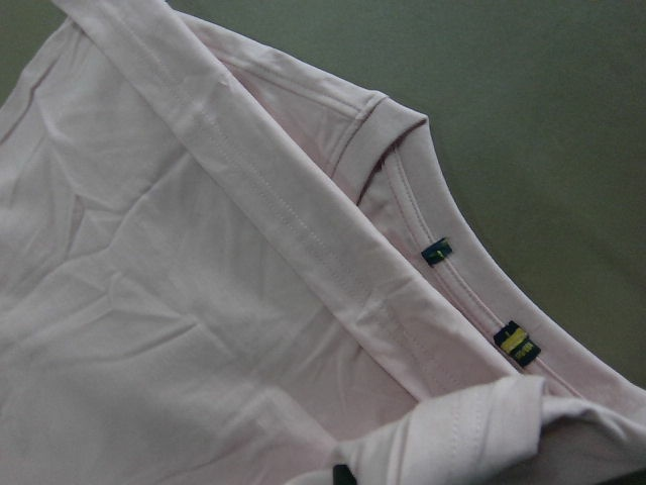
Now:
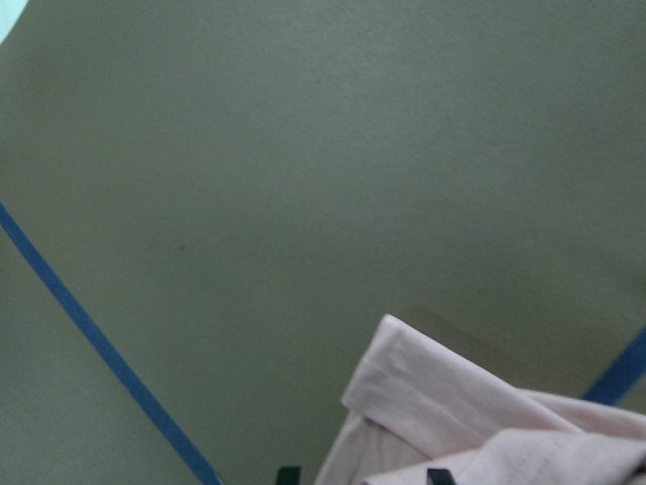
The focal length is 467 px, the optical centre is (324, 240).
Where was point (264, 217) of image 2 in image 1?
out of view
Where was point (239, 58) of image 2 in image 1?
out of view
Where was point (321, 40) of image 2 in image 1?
out of view
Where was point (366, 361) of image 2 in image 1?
out of view
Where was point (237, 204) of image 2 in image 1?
out of view
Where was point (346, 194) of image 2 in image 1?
out of view
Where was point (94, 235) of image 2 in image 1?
out of view
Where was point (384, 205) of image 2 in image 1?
out of view
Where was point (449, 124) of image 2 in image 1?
out of view
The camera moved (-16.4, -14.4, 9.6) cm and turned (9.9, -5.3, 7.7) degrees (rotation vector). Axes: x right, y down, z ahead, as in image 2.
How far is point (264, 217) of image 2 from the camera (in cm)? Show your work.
Same point in image 1: out of view, so can't triangulate
Depth by eye: about 23.5 cm
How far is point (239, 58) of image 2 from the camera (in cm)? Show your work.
Same point in image 1: out of view, so can't triangulate
Depth by eye: about 25.2 cm
